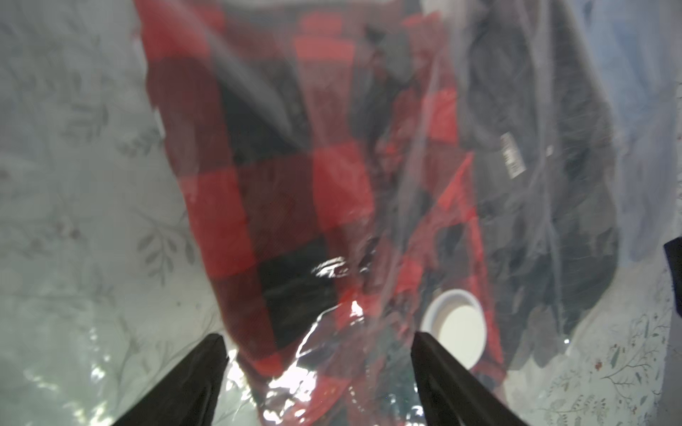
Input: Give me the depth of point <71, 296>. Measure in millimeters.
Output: Roughly 106 millimeters from the viewpoint.
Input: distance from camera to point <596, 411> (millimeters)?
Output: It's roughly 272 millimeters from the lens.
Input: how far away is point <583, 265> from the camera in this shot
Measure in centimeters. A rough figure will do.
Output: Around 24 centimeters.
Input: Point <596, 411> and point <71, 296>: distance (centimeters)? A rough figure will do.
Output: It comes to 49 centimeters.
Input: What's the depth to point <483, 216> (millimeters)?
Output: The camera is 179 millimeters from point <483, 216>.
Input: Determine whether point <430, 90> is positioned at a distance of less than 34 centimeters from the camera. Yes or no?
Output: yes
